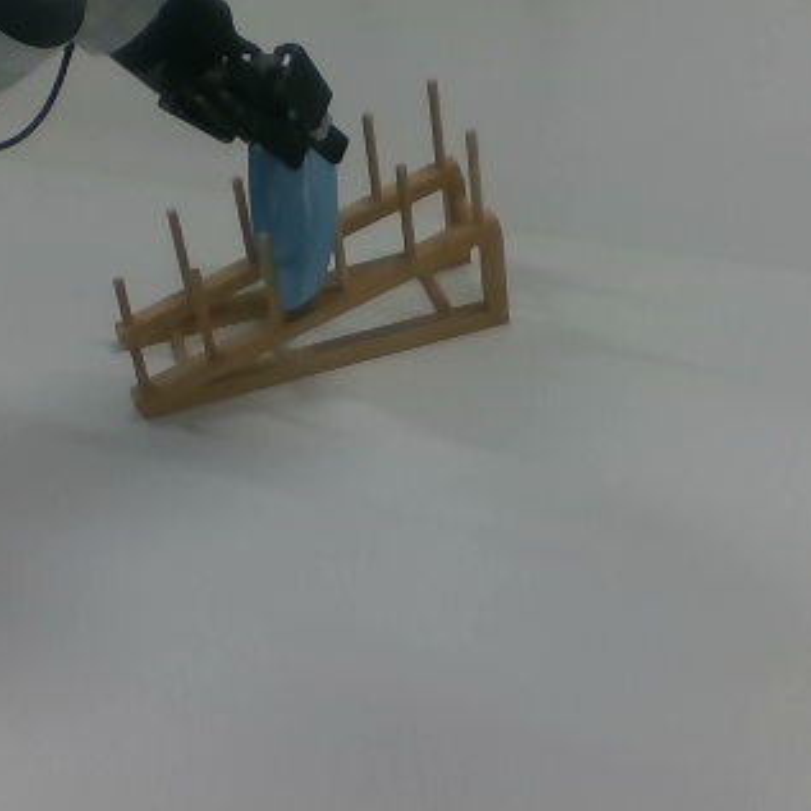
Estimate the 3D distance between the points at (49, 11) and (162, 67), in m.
0.146
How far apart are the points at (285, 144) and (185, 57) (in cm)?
13.8
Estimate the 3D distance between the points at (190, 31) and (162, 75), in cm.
3.4
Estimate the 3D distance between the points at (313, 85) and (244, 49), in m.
0.050
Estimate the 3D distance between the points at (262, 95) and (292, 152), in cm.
8.4
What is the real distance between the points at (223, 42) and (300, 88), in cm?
5.7
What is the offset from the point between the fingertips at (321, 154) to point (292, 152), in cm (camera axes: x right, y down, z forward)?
-2.0, -0.3, 1.0
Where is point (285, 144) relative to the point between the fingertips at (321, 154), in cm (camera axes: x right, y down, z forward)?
-2.5, -0.8, 0.5
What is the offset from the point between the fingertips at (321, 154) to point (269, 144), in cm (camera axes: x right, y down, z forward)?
-3.6, -0.7, -0.4
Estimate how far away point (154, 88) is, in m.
0.997
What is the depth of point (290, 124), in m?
1.030
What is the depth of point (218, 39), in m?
0.979
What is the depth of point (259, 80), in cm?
100.2
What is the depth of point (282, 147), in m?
1.087
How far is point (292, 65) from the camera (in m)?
0.982
